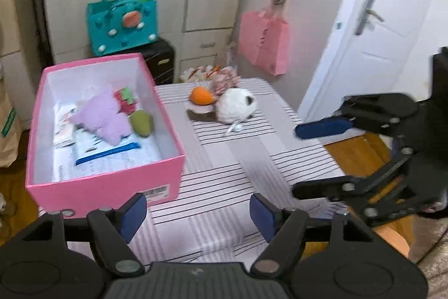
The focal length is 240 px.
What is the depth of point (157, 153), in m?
0.421
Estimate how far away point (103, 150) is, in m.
0.391
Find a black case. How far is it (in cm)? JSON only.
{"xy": [162, 60], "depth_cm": 101.6}
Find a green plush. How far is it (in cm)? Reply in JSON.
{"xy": [142, 124], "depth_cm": 42.8}
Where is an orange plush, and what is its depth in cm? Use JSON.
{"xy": [202, 95], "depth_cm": 52.1}
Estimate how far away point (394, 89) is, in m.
1.250
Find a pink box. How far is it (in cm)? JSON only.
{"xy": [105, 183], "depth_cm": 26.5}
